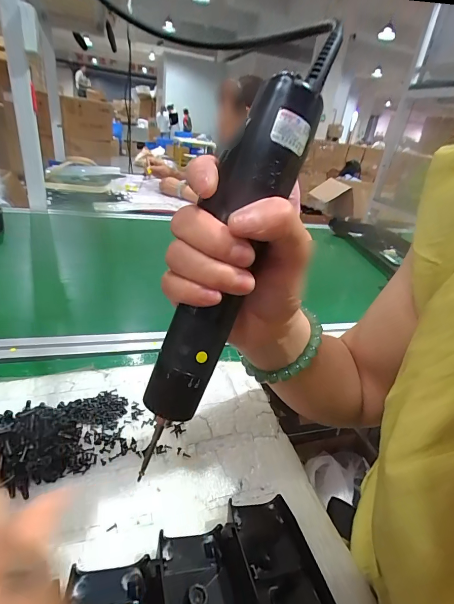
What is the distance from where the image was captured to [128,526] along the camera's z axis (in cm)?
24.0

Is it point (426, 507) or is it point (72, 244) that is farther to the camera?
point (72, 244)

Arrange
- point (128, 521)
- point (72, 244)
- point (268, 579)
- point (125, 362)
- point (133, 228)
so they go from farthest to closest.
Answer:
point (133, 228), point (72, 244), point (125, 362), point (128, 521), point (268, 579)

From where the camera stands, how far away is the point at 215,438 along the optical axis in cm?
31.3

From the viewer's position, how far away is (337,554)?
241 millimetres

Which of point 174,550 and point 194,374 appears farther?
point 174,550

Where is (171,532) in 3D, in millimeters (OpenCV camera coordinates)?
(-40, 166, 241)

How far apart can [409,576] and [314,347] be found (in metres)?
0.14

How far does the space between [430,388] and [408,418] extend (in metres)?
0.02

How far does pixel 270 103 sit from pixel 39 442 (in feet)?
0.98

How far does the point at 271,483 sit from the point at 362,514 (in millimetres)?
76

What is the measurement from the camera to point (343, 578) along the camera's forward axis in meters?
0.23

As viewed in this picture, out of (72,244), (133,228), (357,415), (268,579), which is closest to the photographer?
(268,579)

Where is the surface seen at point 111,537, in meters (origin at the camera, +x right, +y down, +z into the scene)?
(-0.080, 0.164, 0.233)

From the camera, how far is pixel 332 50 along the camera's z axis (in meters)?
0.18

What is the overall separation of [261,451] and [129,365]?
184 mm

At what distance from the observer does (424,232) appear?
23.5 centimetres

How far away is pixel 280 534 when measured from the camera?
9.51 inches

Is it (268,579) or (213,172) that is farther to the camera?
(268,579)

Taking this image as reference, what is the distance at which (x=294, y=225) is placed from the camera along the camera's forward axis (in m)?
0.17

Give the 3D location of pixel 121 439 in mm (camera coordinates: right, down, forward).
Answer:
(-94, 124, 300)

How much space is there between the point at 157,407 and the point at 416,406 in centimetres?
14.2

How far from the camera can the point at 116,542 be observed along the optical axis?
231mm
